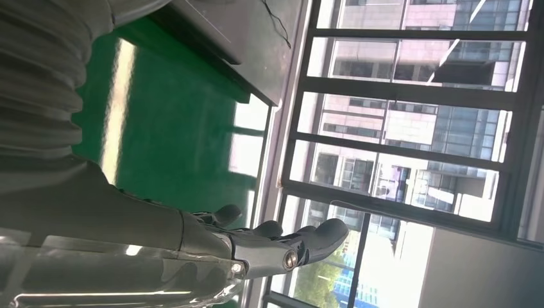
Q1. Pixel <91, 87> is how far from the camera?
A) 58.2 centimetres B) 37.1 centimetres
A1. B

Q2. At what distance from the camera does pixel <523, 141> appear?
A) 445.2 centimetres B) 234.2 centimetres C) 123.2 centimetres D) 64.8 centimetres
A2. B

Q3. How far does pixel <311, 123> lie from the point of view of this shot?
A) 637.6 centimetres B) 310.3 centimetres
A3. B

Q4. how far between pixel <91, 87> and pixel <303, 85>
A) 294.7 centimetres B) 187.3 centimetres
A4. A

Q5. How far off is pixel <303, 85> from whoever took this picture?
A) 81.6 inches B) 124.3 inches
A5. B

